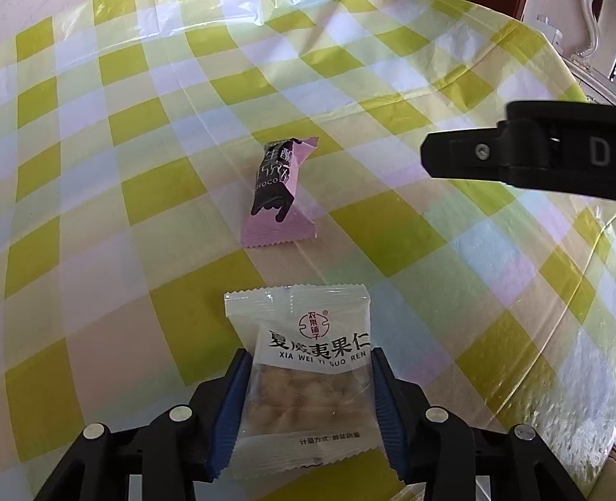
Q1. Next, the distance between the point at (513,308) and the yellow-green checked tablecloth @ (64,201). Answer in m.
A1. approx. 0.330m

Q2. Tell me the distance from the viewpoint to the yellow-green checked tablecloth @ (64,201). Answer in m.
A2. approx. 0.183m

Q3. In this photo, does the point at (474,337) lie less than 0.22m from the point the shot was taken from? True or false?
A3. true

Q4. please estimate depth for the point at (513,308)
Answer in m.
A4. approx. 0.152m

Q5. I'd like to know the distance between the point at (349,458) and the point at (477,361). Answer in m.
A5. approx. 0.081m

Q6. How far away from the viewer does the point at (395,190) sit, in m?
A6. approx. 0.208m

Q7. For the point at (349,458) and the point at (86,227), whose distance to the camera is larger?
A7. the point at (86,227)

